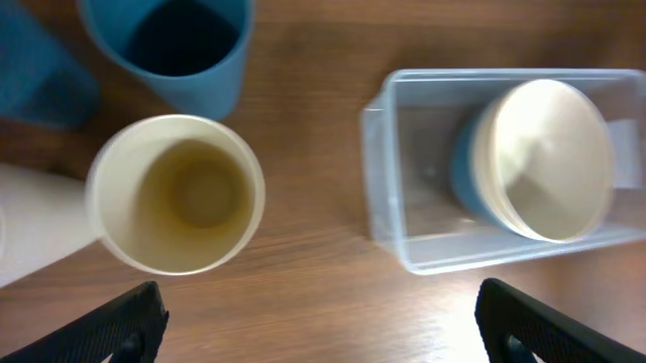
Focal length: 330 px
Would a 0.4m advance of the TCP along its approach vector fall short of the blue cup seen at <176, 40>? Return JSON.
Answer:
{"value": false}
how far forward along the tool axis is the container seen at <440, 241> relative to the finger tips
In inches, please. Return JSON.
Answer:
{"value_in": 10.1}
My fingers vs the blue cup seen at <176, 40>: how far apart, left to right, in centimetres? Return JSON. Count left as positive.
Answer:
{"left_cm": 13.2}
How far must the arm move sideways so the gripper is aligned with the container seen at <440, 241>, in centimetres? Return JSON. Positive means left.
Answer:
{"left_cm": -14.2}
